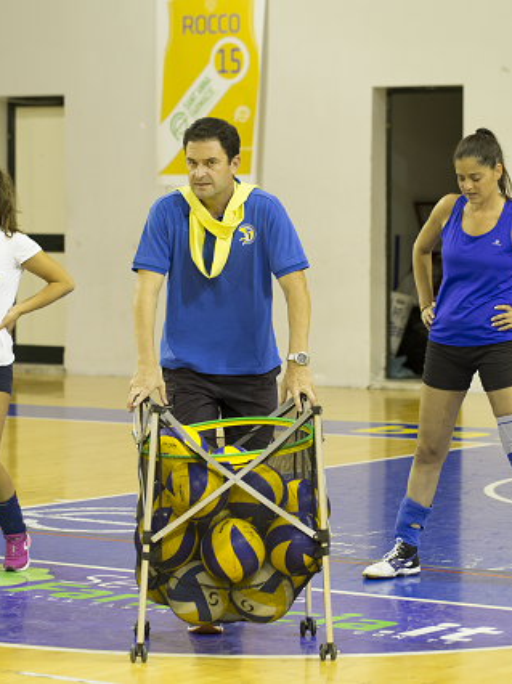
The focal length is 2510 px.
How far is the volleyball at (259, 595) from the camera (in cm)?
871.9
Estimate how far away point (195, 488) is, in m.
8.750
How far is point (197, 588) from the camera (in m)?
8.742
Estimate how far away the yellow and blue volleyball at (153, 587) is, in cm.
880.5
